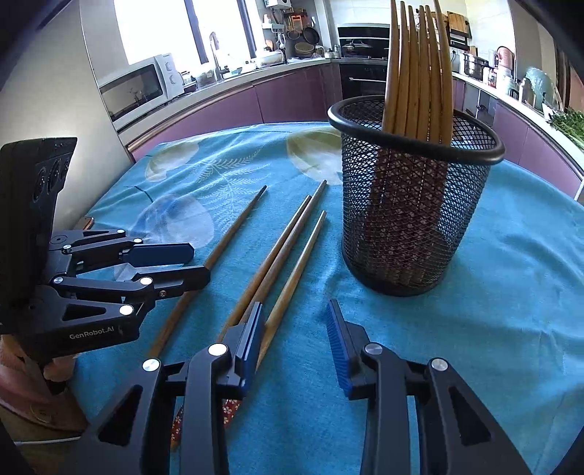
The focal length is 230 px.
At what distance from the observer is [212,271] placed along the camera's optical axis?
6.40 inches

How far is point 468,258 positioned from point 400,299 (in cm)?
7.1

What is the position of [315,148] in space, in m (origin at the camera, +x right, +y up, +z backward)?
(0.028, 0.131, -0.259)

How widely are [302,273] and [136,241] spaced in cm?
13.4

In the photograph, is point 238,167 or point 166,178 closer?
point 238,167

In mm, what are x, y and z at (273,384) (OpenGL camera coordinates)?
(-11, -71, -105)

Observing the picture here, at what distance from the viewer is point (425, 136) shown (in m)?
0.10

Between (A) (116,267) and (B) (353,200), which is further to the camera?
(A) (116,267)

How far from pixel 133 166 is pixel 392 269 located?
53.9 cm

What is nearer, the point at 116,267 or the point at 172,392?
the point at 172,392

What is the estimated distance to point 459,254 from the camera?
13.5 centimetres

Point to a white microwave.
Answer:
(140, 87)

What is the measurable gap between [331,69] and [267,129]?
2160 mm

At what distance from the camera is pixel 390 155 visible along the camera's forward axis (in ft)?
0.23

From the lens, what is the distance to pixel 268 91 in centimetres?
100.4

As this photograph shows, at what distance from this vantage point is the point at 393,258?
111mm

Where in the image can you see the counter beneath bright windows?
(202, 94)

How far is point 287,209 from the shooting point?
195mm

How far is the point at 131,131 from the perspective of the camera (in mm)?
461
